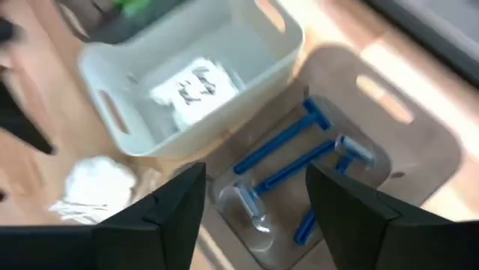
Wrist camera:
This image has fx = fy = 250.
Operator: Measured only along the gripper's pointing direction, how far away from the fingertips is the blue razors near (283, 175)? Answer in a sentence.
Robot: Along the tool axis, the blue razors near (283, 175) sit beyond the tool tip by 12.6 cm.
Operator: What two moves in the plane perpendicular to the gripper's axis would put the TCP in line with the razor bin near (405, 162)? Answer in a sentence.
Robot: To line the gripper up with the razor bin near (405, 162) in its own frame, it should move 14.7 cm to the right and 5.0 cm down.
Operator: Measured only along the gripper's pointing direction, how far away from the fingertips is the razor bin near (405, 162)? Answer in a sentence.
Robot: Only counting the approach direction, the razor bin near (405, 162) is forward of the fingertip plane by 10.9 cm.
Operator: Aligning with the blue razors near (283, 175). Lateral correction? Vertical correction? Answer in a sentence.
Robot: The planar move that aligns the end effector with the blue razors near (283, 175) is 3.6 cm to the right and 7.4 cm down.
